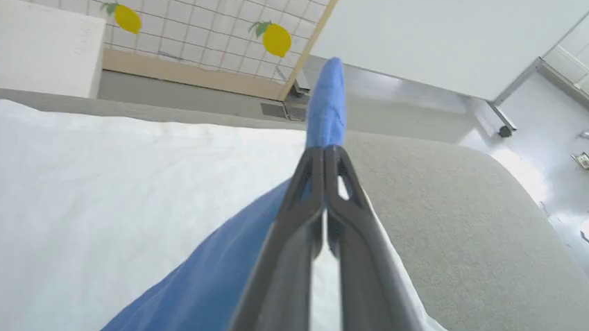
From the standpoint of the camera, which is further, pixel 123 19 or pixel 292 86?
pixel 292 86

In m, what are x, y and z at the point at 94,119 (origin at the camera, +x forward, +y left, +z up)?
(0.305, 0.176, 0.041)

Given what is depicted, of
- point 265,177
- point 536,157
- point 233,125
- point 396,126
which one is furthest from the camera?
point 536,157

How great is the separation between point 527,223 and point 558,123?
2.152 metres

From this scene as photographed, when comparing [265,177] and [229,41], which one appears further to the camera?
[229,41]

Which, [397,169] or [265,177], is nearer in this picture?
[265,177]

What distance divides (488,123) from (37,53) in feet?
5.867

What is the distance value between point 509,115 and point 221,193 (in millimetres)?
2050

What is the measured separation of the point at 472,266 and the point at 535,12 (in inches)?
50.21

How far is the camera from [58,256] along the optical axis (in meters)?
0.231

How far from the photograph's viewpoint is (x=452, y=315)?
338 mm

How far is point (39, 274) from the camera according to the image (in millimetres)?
220

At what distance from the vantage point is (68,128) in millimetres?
293

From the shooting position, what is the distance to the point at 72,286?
22.4 centimetres

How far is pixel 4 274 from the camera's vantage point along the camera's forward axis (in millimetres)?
213

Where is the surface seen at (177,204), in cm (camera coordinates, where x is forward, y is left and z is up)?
(29.0, 9.6, -3.1)

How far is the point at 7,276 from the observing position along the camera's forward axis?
0.213 meters

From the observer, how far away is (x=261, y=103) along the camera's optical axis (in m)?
0.987

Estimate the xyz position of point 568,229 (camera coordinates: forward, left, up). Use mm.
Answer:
(1375, -1138, -269)

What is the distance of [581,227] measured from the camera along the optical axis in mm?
1431

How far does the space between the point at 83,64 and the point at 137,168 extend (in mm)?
451

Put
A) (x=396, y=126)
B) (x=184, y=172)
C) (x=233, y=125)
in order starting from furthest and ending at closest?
1. (x=396, y=126)
2. (x=233, y=125)
3. (x=184, y=172)

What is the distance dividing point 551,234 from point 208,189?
0.566 m
